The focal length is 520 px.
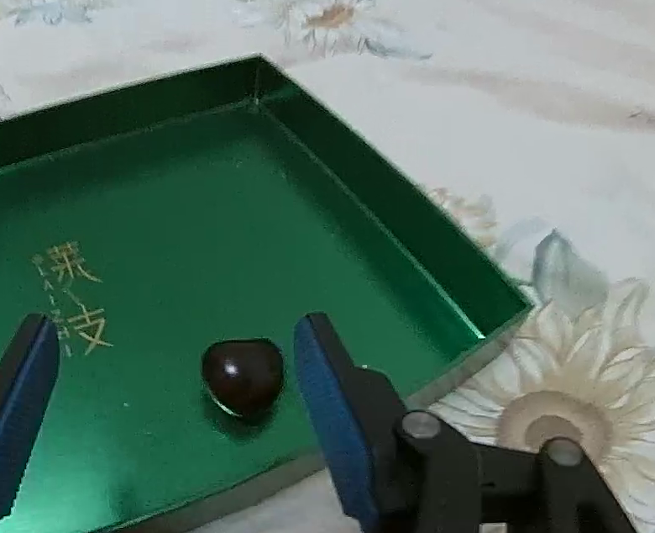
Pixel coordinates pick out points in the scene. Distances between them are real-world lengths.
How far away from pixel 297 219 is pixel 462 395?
0.116 m

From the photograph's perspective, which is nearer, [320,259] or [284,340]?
[284,340]

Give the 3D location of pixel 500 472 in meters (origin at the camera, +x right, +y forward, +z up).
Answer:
(0.032, 0.082, -0.036)

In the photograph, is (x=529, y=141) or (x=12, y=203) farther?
(x=529, y=141)

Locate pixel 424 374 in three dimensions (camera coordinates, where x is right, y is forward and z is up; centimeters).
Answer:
(4.1, 20.8, -4.4)

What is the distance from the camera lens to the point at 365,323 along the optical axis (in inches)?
8.67

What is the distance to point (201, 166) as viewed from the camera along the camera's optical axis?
267 mm

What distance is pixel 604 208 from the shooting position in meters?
0.274

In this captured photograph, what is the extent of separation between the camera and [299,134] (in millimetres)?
289

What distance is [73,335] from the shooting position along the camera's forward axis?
0.188m

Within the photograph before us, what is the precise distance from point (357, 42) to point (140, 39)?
0.536 feet

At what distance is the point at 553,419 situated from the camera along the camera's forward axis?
0.194 metres

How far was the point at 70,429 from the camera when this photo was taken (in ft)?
0.538

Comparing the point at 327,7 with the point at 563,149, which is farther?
the point at 327,7

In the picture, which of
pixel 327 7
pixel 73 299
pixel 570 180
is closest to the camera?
pixel 73 299

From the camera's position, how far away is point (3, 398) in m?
0.077

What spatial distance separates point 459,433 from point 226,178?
0.208 meters

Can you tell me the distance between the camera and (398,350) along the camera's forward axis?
214mm

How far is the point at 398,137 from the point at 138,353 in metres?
0.194

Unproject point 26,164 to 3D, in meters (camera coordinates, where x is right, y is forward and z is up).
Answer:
(-0.164, 0.245, 0.054)

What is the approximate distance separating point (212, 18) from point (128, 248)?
237mm

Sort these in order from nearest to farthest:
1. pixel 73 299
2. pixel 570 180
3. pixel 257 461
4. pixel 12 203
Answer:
pixel 257 461 < pixel 73 299 < pixel 12 203 < pixel 570 180

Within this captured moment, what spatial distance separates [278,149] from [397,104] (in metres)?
0.091
